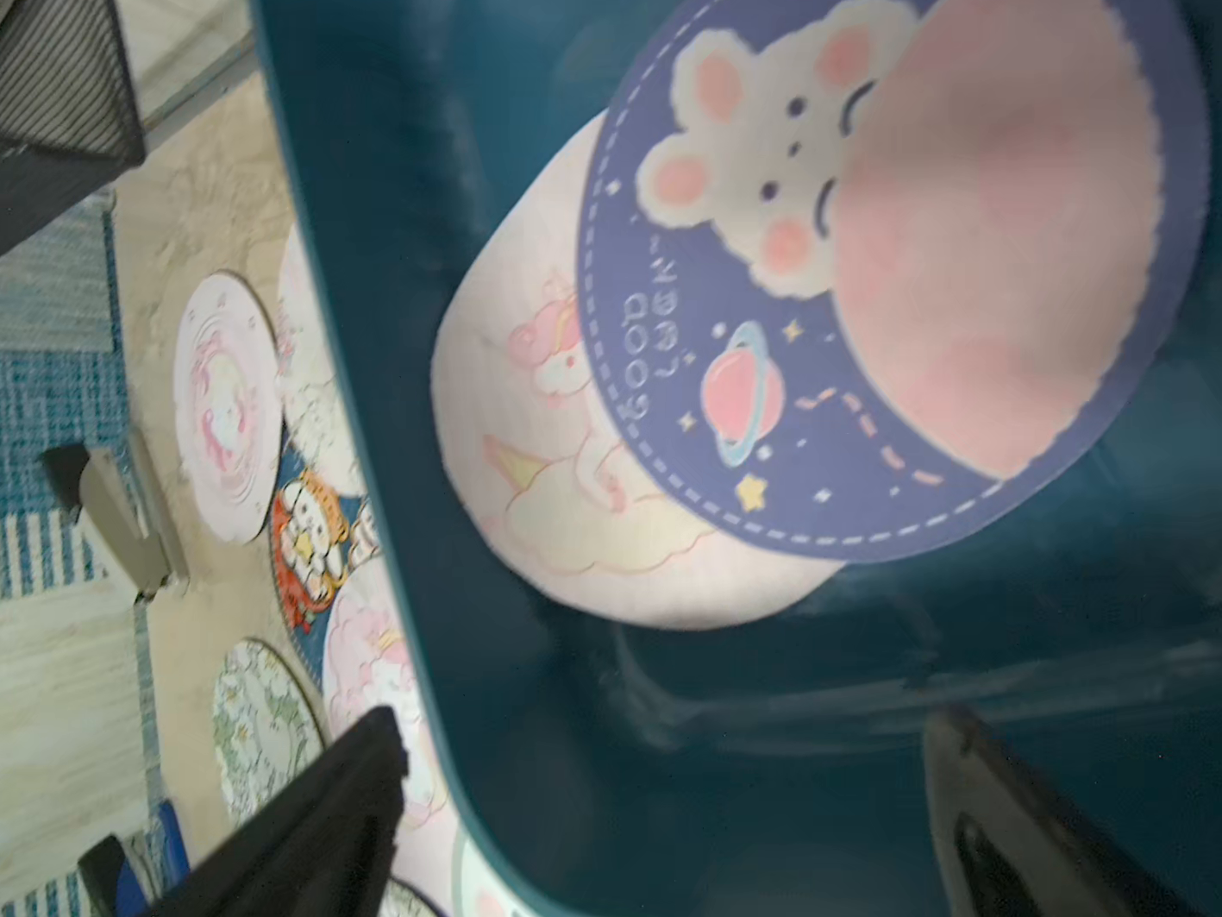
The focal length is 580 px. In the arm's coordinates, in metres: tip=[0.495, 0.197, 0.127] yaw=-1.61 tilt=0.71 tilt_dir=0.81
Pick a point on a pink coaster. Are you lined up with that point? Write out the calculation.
Pink coaster: pixel (529, 460)
Where the gripper would land, going straight down: (843, 590)
Offset right in the image ≈ -0.116 m
Offset up in the image ≈ 0.033 m
Image right, in the arm's axes = (cos(yaw), sin(yaw)) = (cos(-1.61), sin(-1.61)) = (-0.039, -0.999)
Image up, in the arm's axes = (-sin(yaw), cos(yaw)) = (0.999, -0.039)
Move = offset right · image right + offset up · image up = -0.116 · (-0.039, -0.999) + 0.033 · (0.999, -0.039) = (0.037, 0.115) m
Goal = tip + move = (0.495, 0.197) + (0.037, 0.115) = (0.532, 0.312) m
Distance to move = √(0.037² + 0.115²) = 0.121 m
Lined up (within 0.02 m)? 0.121 ≥ 0.02, so no
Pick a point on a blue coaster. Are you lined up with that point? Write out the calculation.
Blue coaster: pixel (879, 246)
Where the gripper would land, going straight down: (843, 590)
Offset right in the image ≈ 0.012 m
Offset up in the image ≈ 0.094 m
Image right, in the arm's axes = (cos(yaw), sin(yaw)) = (cos(-1.61), sin(-1.61)) = (-0.039, -0.999)
Image up, in the arm's axes = (-sin(yaw), cos(yaw)) = (0.999, -0.039)
Move = offset right · image right + offset up · image up = 0.012 · (-0.039, -0.999) + 0.094 · (0.999, -0.039) = (0.093, -0.016) m
Goal = tip + move = (0.495, 0.197) + (0.093, -0.016) = (0.588, 0.181) m
Distance to move = √(0.093² + (-0.016)²) = 0.094 m
Lined up (within 0.02 m)? 0.094 ≥ 0.02, so no
